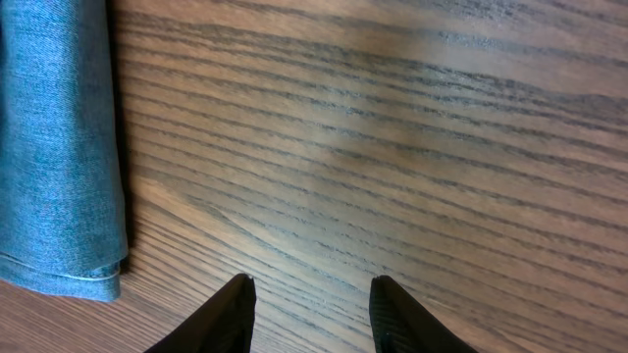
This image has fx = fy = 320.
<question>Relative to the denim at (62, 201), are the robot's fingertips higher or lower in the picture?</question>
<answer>The robot's fingertips are lower in the picture.</answer>
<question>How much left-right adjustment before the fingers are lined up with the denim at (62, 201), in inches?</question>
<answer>4.2 in left.</answer>
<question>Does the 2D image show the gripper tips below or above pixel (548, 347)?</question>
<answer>In the 2D image, the gripper tips are above pixel (548, 347).</answer>
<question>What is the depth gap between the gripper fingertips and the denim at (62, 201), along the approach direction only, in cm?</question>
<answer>About 4.4 cm along the axis.</answer>
